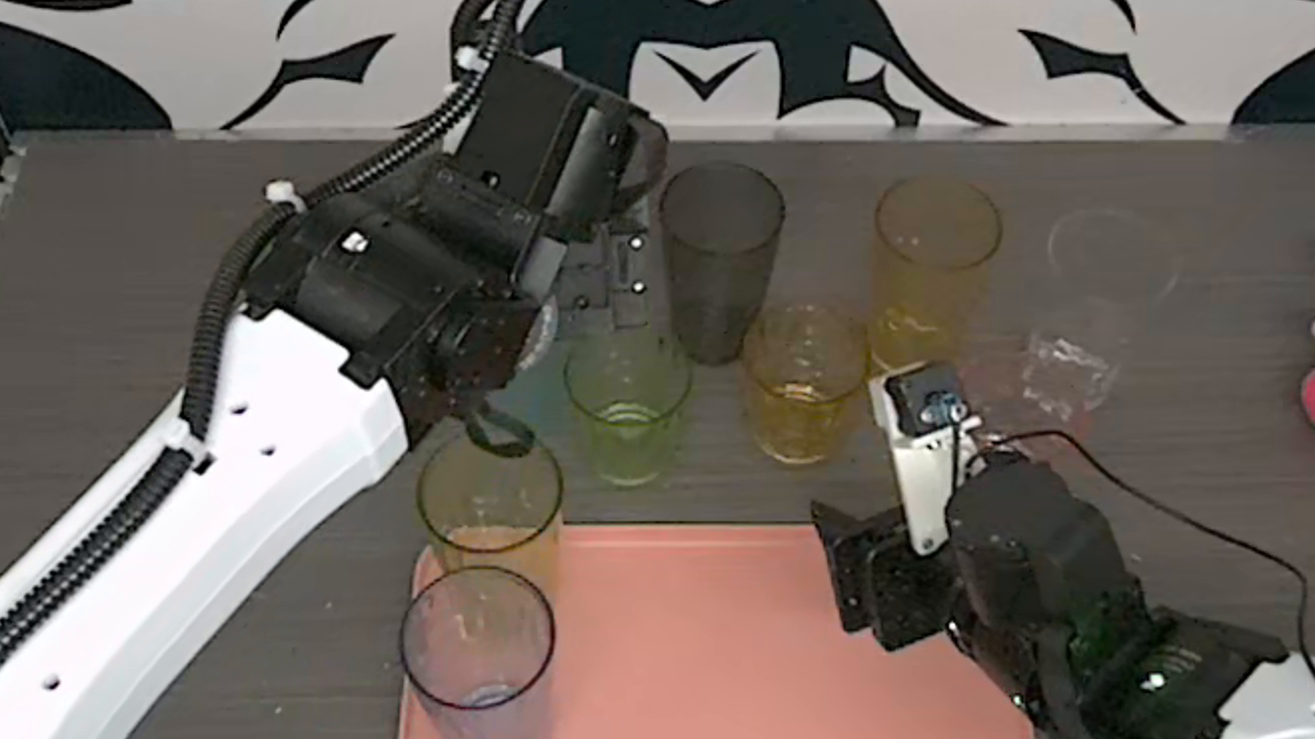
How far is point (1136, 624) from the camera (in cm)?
67.5
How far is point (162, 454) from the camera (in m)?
0.473
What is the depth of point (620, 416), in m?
1.060
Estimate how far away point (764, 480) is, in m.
1.042
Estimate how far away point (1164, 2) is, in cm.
120.4
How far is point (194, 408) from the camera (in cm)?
48.5
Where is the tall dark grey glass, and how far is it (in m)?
(728, 216), 1.015 m
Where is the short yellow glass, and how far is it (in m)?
(800, 362), 1.046 m
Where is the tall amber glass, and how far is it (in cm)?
(934, 232), 100.2 cm
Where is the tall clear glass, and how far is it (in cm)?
(1104, 268), 98.1 cm
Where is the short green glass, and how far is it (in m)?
(628, 402), 1.061 m
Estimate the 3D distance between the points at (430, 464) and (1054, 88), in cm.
66.1
